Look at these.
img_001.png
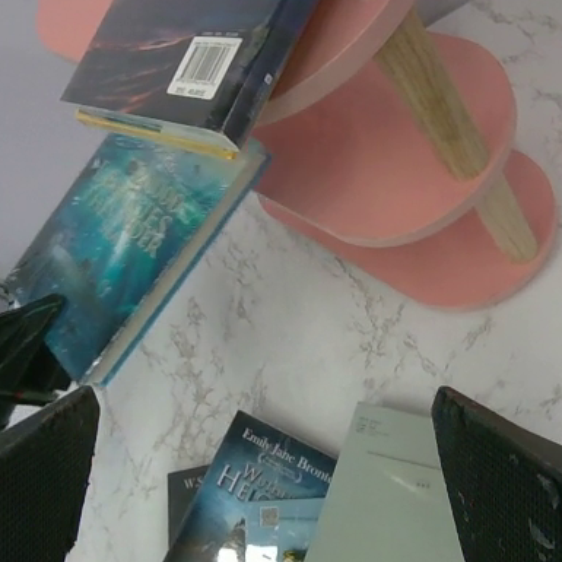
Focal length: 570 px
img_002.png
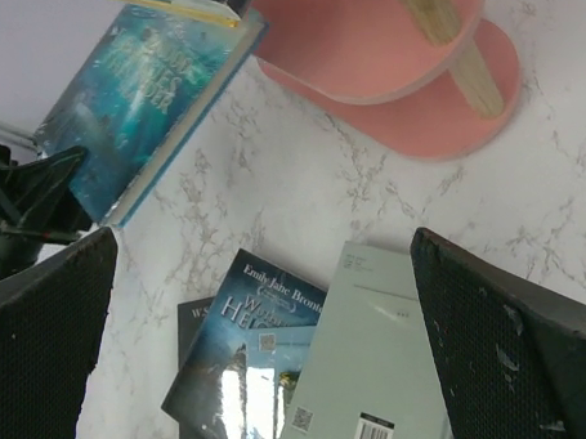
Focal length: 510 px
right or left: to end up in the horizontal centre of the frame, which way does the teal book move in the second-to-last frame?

Right

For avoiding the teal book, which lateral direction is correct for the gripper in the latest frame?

Right

